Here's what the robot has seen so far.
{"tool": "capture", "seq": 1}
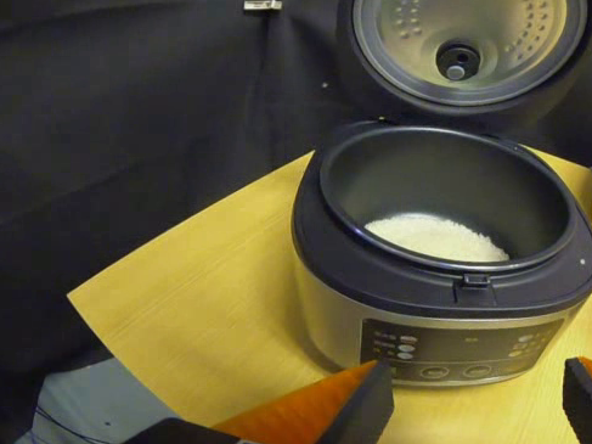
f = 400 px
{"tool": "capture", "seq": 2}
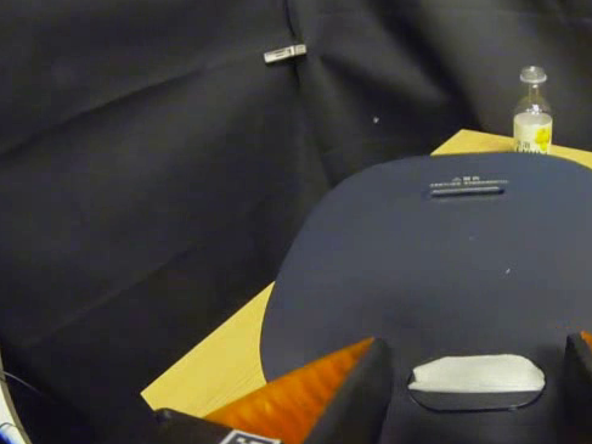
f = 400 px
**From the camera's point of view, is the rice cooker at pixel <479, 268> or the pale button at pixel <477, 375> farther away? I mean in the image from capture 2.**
The rice cooker is farther.

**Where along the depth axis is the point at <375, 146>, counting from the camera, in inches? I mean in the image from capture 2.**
Looks like 35.1 inches.

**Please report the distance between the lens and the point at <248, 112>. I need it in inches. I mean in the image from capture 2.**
I'd say 33.1 inches.

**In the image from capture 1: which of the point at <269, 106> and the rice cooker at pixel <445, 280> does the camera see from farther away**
I'd go with the point at <269, 106>.

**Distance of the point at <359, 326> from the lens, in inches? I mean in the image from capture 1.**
8.5 inches or so.

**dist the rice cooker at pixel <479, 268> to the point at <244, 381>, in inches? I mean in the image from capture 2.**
Around 12.2 inches.

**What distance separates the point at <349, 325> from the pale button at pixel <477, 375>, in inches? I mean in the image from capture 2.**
Roughly 2.5 inches in a straight line.

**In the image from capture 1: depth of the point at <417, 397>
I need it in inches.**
The point at <417, 397> sits about 11.0 inches away.

